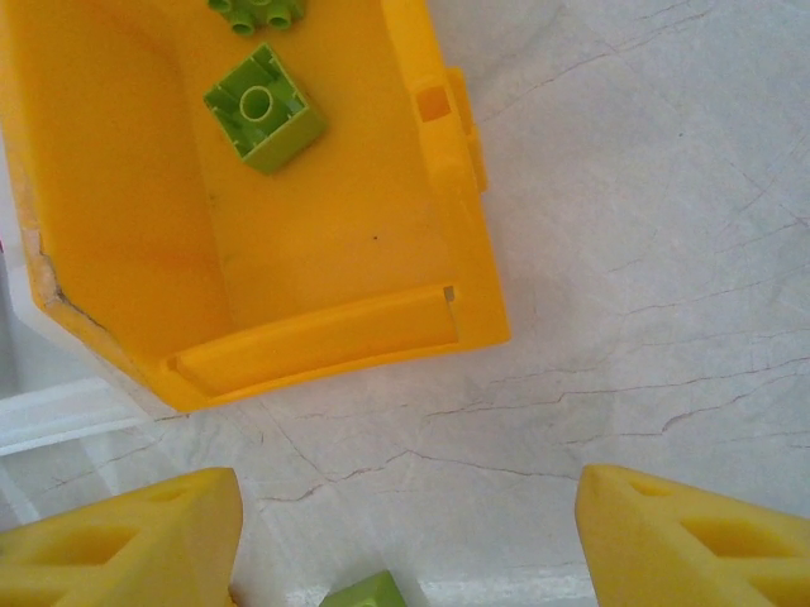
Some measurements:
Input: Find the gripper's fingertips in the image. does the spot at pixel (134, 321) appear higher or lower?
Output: Higher.
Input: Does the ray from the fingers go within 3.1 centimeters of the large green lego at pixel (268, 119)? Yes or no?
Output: No.
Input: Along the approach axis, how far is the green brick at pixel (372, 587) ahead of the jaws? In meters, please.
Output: 0.050 meters.
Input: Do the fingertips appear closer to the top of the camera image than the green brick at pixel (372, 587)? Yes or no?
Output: Yes.
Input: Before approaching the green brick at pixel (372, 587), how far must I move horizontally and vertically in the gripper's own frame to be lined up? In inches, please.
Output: Left by 0.5 inches, down by 4.0 inches.
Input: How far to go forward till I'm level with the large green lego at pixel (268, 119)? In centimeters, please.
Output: 12.1 centimeters.
